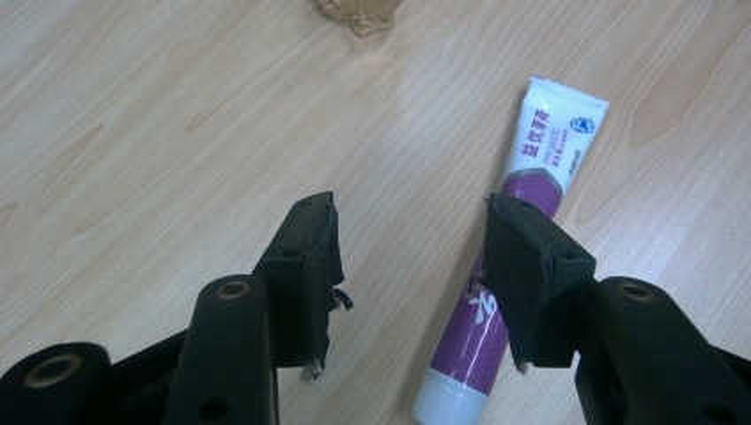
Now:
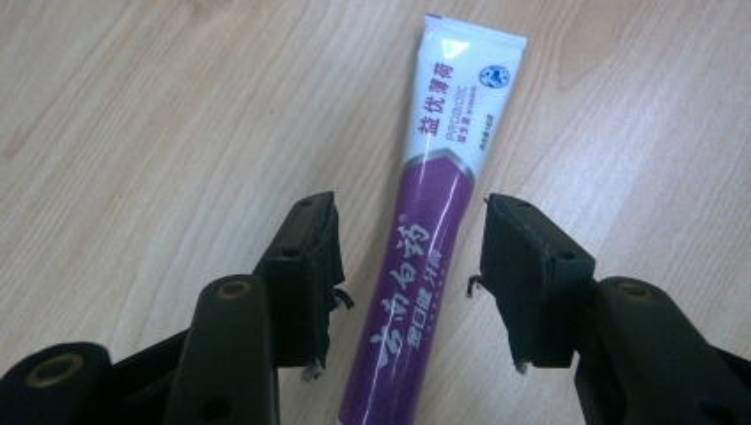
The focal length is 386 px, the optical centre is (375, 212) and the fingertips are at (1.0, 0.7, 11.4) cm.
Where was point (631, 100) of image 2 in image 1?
[692, 160]
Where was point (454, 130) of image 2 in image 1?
[549, 156]
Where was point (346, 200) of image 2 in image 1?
[449, 203]
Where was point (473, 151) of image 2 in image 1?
[564, 174]
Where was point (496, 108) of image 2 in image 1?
[583, 147]
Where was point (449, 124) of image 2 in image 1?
[545, 152]
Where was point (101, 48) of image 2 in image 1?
[275, 67]
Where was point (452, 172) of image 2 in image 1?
[547, 185]
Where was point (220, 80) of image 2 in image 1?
[362, 100]
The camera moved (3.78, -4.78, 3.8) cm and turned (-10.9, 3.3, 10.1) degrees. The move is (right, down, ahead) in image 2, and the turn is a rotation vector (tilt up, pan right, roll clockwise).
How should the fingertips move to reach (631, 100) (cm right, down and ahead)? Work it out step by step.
Match in image 1: (692, 160)
Lens distortion: small
Without the rotation = (692, 160) rotated by (10.9, -3.3, -10.1) degrees = (653, 32)
Parallax in y = 32 - 100 = -68 px
Pixels from centre = 32 - 212 = -180 px
Depth = (focal length * move down - pixels from centre * move ahead) / parallax = (386 * (-4.78) - (-180) * 3.8) / (-68) = (-1845.08 - (-684)) / (-68) = -1161.08 / (-68) = 17.1 cm
Right of the camera = (x - centre x) * depth / focal length = (631 - 375) * 17.1 / 386 = 11.3 cm
Down from the camera = (y - centre y) * depth / focal length = (100 - 212) * 17.1 / 386 = -5.0 cm
Offset = (right, down, depth) - fingertips = (11.3, -5.0, 17.1) - (1.0, 0.7, 11.4) = (10.3, -5.7, 5.7) cm
Between the fingers? no
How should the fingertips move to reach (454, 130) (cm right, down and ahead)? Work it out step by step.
Match in image 1: (549, 156)
Lens distortion: small
Without the rotation = (549, 156) rotated by (10.9, -3.3, -10.1) degrees = (512, 51)
Parallax in y = 51 - 130 = -79 px
Pixels from centre = 51 - 212 = -161 px
Depth = (focal length * move down - pixels from centre * move ahead) / parallax = (386 * (-4.78) - (-161) * 3.8) / (-79) = (-1845.08 - (-611.8)) / (-79) = -1233.28 / (-79) = 15.6 cm
Right of the camera = (x - centre x) * depth / focal length = (454 - 375) * 15.6 / 386 = 3.2 cm
Down from the camera = (y - centre y) * depth / focal length = (130 - 212) * 15.6 / 386 = -3.3 cm
Offset = (right, down, depth) - fingertips = (3.2, -3.3, 15.6) - (1.0, 0.7, 11.4) = (2.2, -4.0, 4.2) cm
Between the fingers? no
